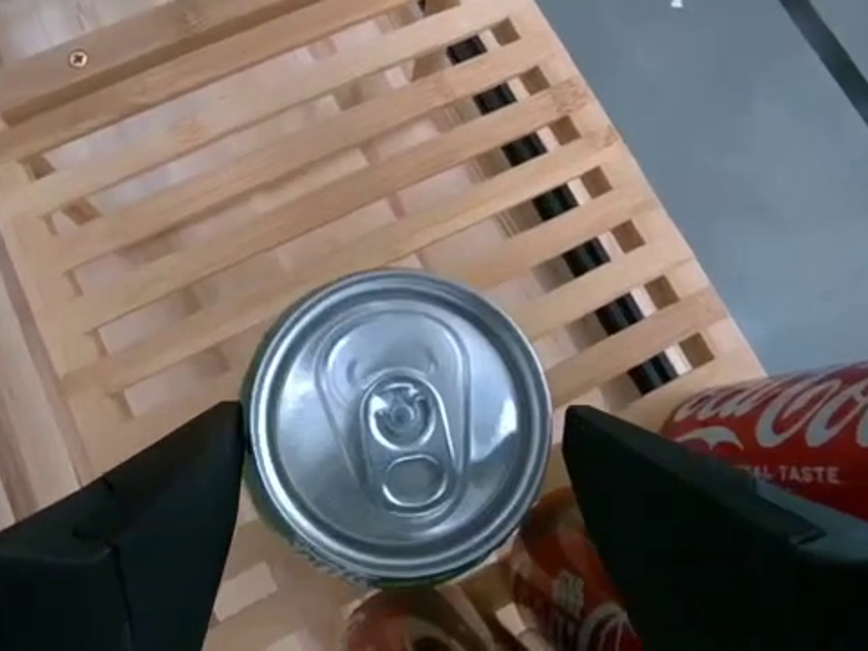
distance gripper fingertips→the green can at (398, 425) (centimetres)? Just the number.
0.5
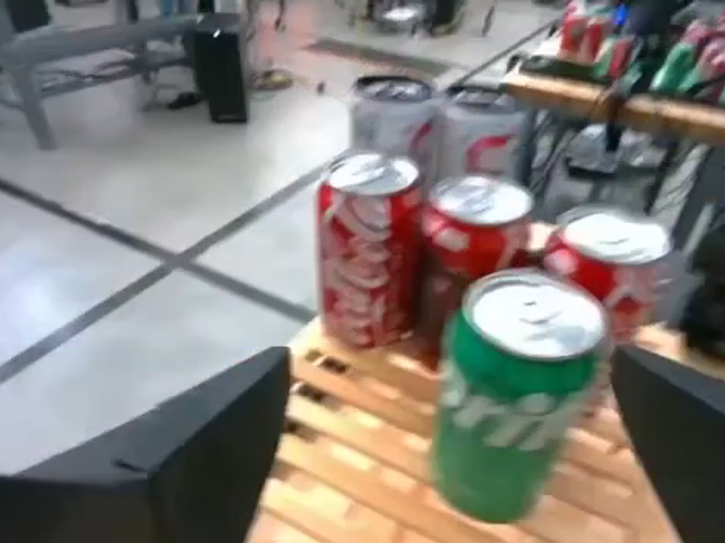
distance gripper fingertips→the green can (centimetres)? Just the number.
9.1
